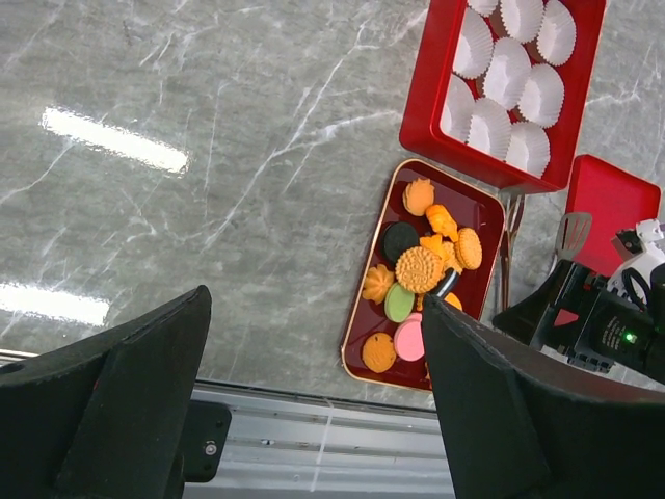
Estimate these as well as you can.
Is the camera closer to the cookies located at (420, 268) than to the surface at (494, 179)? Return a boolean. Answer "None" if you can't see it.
true
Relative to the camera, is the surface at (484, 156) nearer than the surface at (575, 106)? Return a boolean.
true
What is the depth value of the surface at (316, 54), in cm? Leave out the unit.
40.1
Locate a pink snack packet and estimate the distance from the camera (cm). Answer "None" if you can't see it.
None
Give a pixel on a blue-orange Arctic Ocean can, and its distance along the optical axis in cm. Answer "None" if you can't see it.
None
